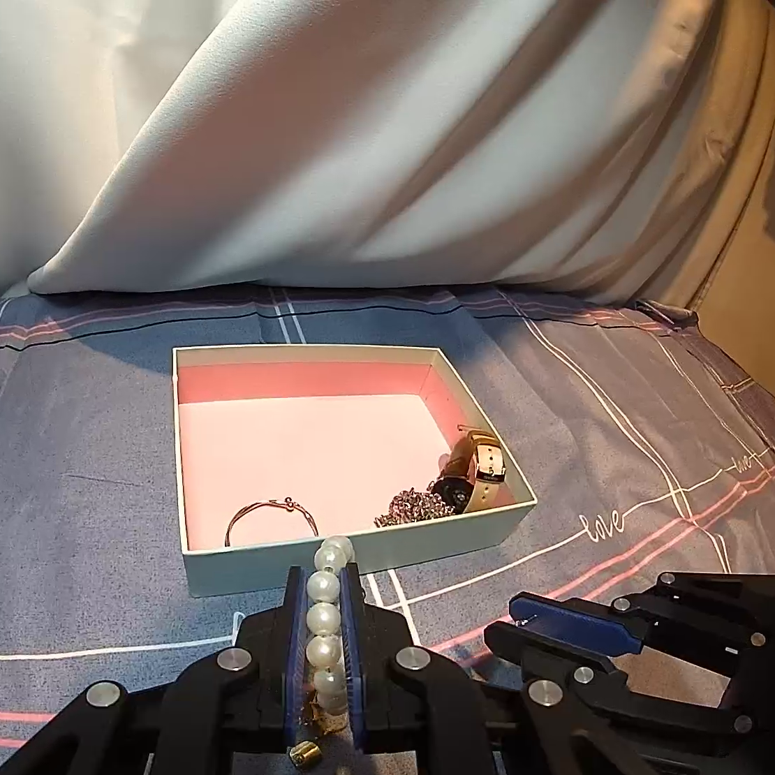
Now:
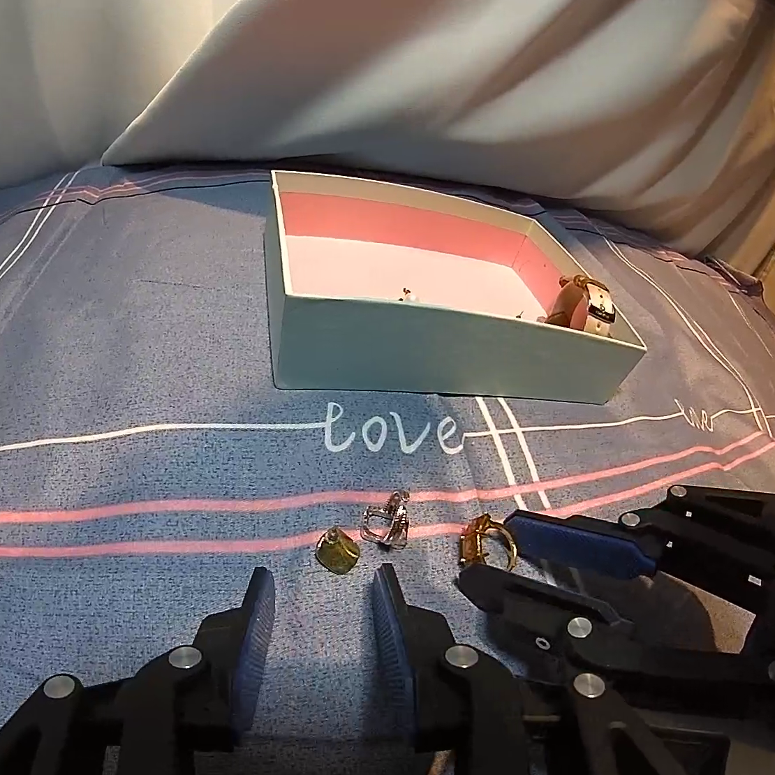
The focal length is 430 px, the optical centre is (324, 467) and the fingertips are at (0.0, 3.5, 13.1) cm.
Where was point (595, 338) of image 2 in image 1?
[476, 514]
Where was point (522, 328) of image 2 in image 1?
[399, 531]
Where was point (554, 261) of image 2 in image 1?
[456, 397]
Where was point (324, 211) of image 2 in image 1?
[225, 380]
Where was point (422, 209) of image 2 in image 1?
[322, 361]
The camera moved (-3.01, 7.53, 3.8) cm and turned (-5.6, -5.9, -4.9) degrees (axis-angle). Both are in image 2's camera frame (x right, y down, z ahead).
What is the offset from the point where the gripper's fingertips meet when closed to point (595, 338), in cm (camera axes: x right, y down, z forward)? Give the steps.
In image 1: (476, 514)
Lens distortion: too large to triangulate
Depth ≈ 17.2 cm
Right of the camera ≈ 13.2 cm
Down from the camera ≈ -6.3 cm
From the fingertips = (right, down, depth) - fingertips = (13.2, -6.3, 17.2) - (0.0, 3.5, 13.1) = (13.2, -9.8, 4.1) cm
Between the fingers? no
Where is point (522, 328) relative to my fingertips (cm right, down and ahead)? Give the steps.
In image 1: (399, 531)
Lens distortion: too large to triangulate
Depth ≈ 16.4 cm
Right of the camera ≈ 8.5 cm
Down from the camera ≈ -6.0 cm
From the fingertips = (right, down, depth) - fingertips = (8.5, -6.0, 16.4) - (0.0, 3.5, 13.1) = (8.5, -9.5, 3.3) cm
Between the fingers? no
